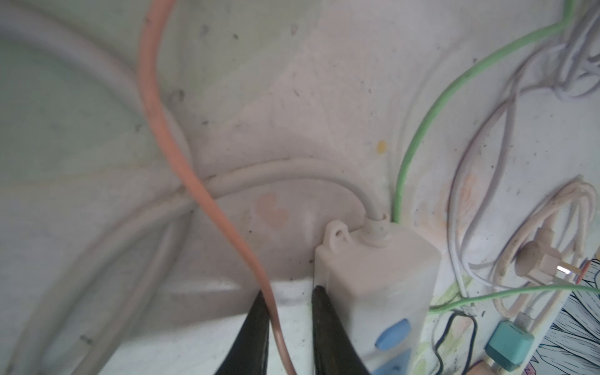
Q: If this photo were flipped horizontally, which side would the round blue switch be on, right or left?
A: Left.
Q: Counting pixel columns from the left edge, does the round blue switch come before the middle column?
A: No.
